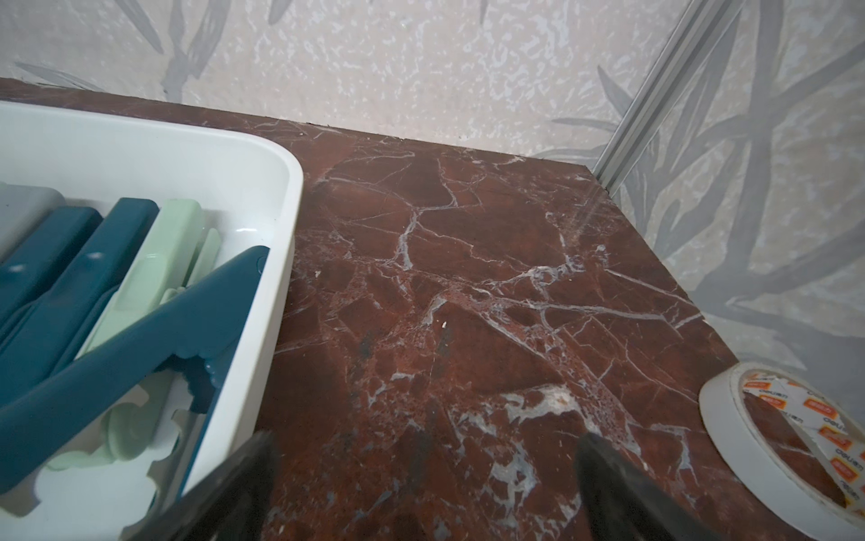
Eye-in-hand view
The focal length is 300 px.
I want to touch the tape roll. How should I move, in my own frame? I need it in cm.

Right by 20.0 cm, down by 9.6 cm, forward by 4.5 cm

